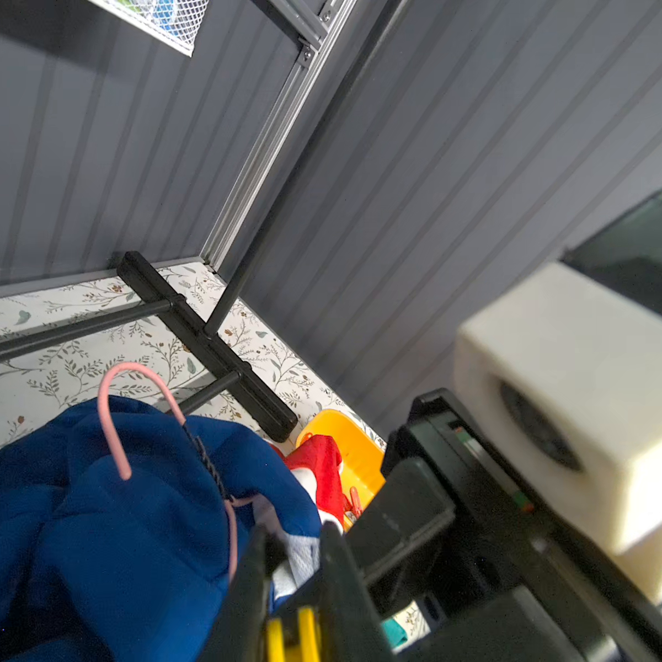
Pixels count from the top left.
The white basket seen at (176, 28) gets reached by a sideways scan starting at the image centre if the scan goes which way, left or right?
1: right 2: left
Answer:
2
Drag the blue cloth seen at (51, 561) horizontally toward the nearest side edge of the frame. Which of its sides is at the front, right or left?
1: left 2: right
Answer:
1
